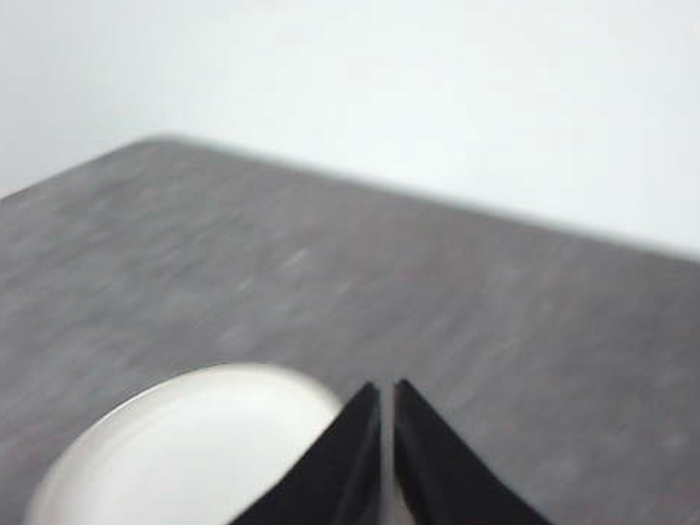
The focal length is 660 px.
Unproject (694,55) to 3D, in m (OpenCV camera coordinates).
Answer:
(0.316, -0.190, 0.593)

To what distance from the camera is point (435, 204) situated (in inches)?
32.03

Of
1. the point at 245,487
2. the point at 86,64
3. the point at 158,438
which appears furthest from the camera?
the point at 86,64

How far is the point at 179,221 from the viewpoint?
31.56 inches

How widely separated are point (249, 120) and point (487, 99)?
1.157ft

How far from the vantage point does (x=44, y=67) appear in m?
1.068

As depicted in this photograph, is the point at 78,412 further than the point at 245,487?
Yes

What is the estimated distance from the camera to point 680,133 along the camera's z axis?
24.98 inches

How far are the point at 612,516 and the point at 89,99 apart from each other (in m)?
0.954

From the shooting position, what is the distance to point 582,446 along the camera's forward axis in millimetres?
483

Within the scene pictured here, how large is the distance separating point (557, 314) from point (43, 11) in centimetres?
86.8

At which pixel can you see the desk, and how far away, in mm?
[562,335], 591 mm

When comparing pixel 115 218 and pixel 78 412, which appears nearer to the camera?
pixel 78 412

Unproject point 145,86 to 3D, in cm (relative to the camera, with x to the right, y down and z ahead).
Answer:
(-30.1, -26.0, 99.1)

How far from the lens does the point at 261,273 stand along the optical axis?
69.9cm

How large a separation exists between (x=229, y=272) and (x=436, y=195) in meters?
0.279

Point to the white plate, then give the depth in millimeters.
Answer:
[174, 474], 476 millimeters

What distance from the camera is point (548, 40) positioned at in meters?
0.657

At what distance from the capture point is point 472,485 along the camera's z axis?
0.084 meters
